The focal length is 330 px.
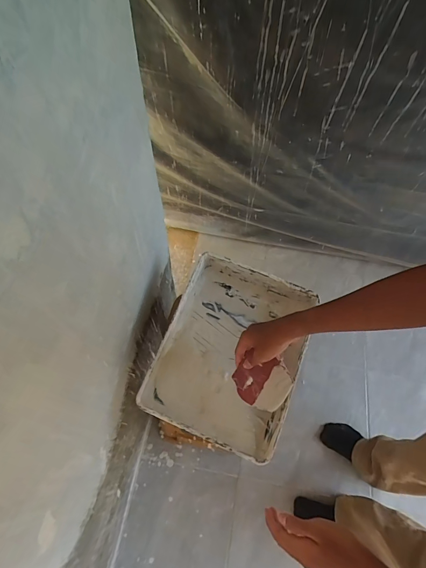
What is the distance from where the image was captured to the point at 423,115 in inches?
25.69

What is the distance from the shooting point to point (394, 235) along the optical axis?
1.093 metres

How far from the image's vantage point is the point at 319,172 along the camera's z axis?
2.908 ft

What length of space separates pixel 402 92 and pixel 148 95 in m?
0.529

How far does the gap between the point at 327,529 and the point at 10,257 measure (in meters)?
0.498

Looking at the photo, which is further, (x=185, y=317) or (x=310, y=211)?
(x=310, y=211)

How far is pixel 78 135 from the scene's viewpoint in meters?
0.354

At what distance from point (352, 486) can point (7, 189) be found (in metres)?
1.134

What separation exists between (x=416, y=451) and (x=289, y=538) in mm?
443

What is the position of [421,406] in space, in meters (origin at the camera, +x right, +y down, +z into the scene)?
(0.683, 0.403, 1.071)

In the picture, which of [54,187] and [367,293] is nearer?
[54,187]

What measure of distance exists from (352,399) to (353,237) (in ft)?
1.809

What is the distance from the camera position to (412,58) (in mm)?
566

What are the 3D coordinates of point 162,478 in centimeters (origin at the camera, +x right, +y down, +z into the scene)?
(-15.1, 58.1, 97.3)

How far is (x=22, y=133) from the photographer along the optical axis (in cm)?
26.7

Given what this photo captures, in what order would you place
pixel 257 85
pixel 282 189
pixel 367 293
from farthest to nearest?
1. pixel 282 189
2. pixel 257 85
3. pixel 367 293

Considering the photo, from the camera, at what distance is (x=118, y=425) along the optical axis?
708 mm

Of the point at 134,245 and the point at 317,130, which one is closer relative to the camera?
the point at 134,245

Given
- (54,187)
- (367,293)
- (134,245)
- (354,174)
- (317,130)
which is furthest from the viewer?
(354,174)

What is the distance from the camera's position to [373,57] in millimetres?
583

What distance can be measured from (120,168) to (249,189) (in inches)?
24.72

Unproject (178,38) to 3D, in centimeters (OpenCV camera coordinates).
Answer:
(-6.4, -45.7, 61.0)

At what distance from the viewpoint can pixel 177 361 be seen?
674mm
